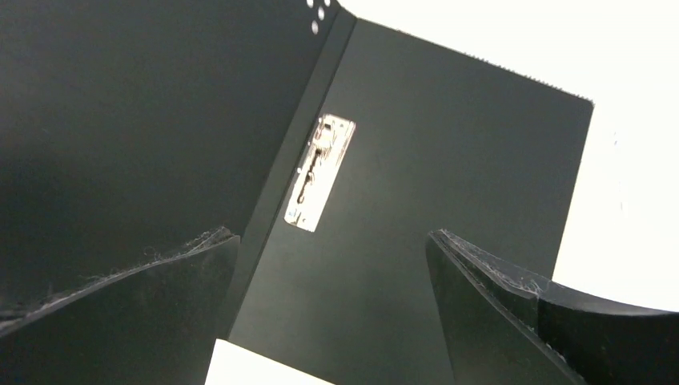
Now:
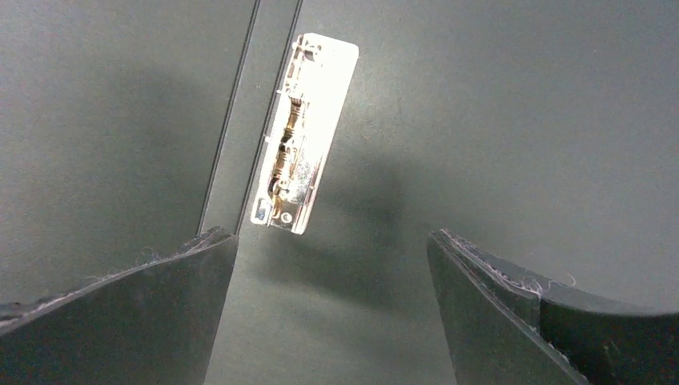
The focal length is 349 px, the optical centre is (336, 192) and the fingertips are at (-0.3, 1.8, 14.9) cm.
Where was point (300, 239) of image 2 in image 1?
[312, 238]
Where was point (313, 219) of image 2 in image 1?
[322, 224]
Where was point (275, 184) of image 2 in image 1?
[301, 197]
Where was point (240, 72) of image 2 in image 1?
[287, 131]
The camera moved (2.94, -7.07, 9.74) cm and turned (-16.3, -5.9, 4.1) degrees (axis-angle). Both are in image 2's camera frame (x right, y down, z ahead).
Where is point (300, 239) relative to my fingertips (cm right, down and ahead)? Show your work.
Same point in image 1: (312, 238)
Lens distortion: small
Corrected for the turn = (312, 238) rotated by (16.3, 5.9, -4.1) degrees = (348, 138)
Disparity in y = 138 − 239 = -101 px
Pixels from centre = 138 − 192 = -54 px
Depth = (focal length × move down − pixels from centre × move ahead) ÷ disparity = (349 × (-7.07) − (-54) × 9.74) ÷ (-101) = (-2467.43 − (-525.96)) ÷ (-101) = -1941.47 ÷ (-101) = 19.2 cm
Right of the camera = (x − centre x) × depth ÷ focal length = (300 − 336) × 19.2 ÷ 349 = -2.0 cm
Down from the camera = (y − centre y) × depth ÷ focal length = (239 − 192) × 19.2 ÷ 349 = 2.6 cm
Offset = (right, down, depth) − fingertips = (-2.0, 2.6, 19.2) − (-0.3, 1.8, 14.9) = (-1.7, 0.8, 4.3) cm
Is that point where the fingertips would close? no
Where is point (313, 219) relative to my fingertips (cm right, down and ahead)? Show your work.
Same point in image 1: (322, 224)
Lens distortion: small
Corrected for the turn = (322, 224) rotated by (16.3, 5.9, -4.1) degrees = (357, 123)
Disparity in y = 123 − 219 = -96 px
Pixels from centre = 123 − 192 = -69 px
Depth = (focal length × move down − pixels from centre × move ahead) ÷ disparity = (349 × (-7.07) − (-69) × 9.74) ÷ (-96) = (-2467.43 − (-672.06)) ÷ (-96) = -1795.37 ÷ (-96) = 18.7 cm
Right of the camera = (x − centre x) × depth ÷ focal length = (313 − 336) × 18.7 ÷ 349 = -1.2 cm
Down from the camera = (y − centre y) × depth ÷ focal length = (219 − 192) × 18.7 ÷ 349 = 1.4 cm
Offset = (right, down, depth) − fingertips = (-1.2, 1.4, 18.7) − (-0.3, 1.8, 14.9) = (-0.9, -0.4, 3.8) cm
Is that point where the fingertips would close? no
